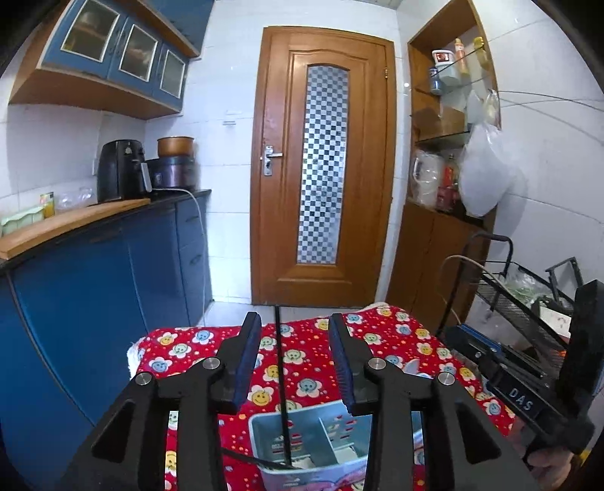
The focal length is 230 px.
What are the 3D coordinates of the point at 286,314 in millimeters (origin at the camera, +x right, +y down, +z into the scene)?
(-69, 366, 1522)

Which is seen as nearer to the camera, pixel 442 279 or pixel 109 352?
pixel 109 352

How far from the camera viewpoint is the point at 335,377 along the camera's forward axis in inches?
13.15

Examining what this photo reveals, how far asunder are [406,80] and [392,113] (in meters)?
0.28

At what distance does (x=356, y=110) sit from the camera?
1168 mm

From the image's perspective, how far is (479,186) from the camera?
489 mm

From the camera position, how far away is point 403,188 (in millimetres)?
1315

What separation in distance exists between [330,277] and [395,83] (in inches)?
54.55

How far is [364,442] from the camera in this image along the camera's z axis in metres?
0.21

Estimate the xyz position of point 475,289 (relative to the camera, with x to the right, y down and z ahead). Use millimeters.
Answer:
(602, 102, 614)

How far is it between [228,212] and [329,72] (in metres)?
1.10

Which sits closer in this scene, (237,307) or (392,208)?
(392,208)

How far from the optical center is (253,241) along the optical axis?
1437 millimetres

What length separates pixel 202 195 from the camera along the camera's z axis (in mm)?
1277

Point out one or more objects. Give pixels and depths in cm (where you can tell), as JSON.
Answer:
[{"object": "black wire rack", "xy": [510, 302]}, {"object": "light blue divided utensil holder", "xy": [310, 438], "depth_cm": 19.5}, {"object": "red flowered tablecloth", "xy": [302, 351], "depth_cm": 39.3}, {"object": "thin black stick-like utensil", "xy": [281, 378]}, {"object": "wooden door", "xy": [321, 181], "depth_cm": 132.9}]

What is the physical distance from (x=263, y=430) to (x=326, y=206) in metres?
1.31

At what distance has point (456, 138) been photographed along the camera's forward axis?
0.73 m
